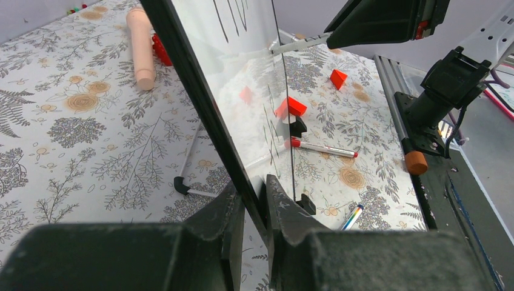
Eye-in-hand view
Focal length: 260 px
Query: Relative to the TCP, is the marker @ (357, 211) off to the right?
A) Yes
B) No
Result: A) Yes
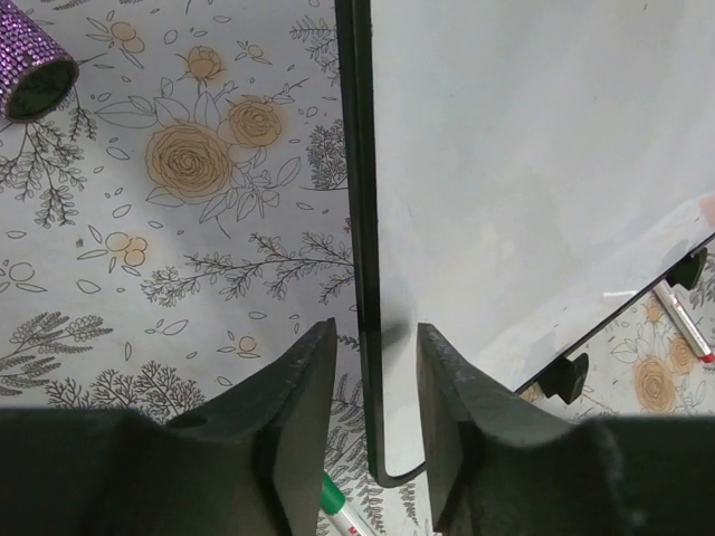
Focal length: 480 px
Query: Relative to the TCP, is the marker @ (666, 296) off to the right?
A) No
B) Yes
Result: B) Yes
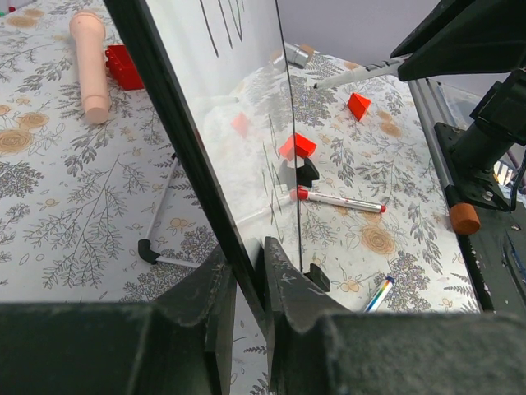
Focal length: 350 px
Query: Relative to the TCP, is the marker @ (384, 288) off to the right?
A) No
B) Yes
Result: B) Yes
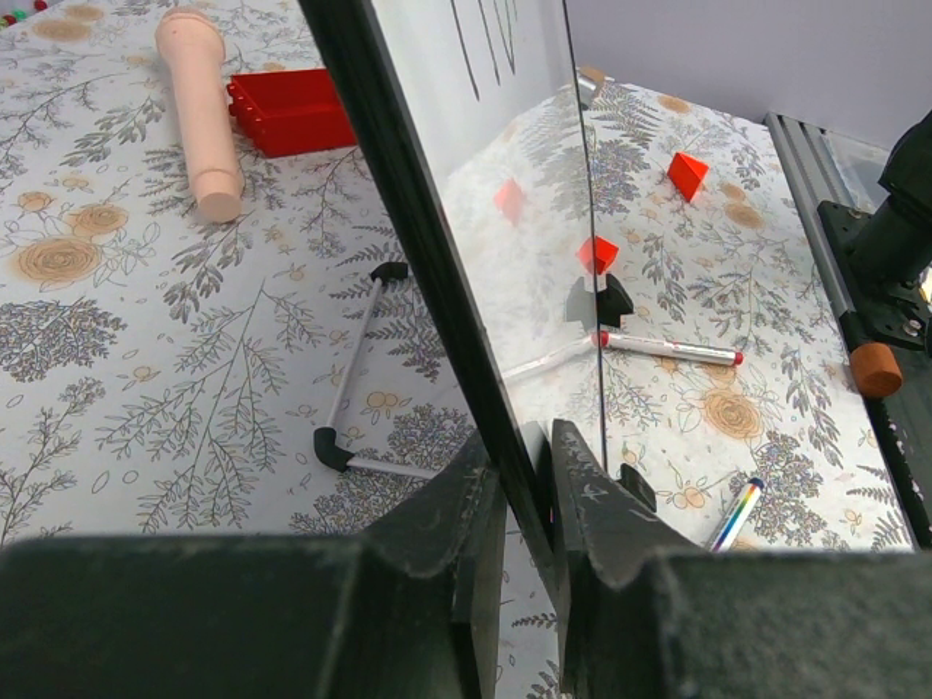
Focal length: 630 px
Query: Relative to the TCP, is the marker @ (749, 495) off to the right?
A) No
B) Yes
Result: B) Yes
